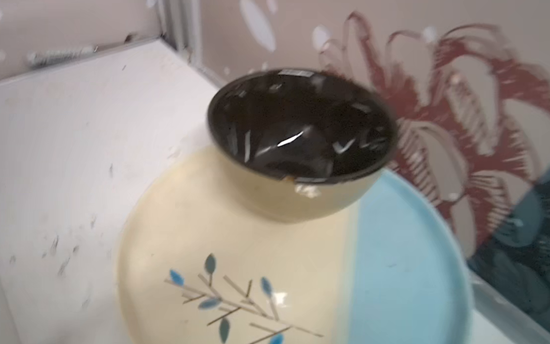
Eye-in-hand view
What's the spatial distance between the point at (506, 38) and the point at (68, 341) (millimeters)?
~301 millimeters
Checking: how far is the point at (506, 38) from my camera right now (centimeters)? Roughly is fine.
About 23 centimeters from the camera.
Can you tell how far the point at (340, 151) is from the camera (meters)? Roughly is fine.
That's 0.25 meters.
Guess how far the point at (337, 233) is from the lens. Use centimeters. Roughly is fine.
The camera is 23 centimeters from the point at (337, 233).
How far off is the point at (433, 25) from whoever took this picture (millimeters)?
It's 258 millimeters away.
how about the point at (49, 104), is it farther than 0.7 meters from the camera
No
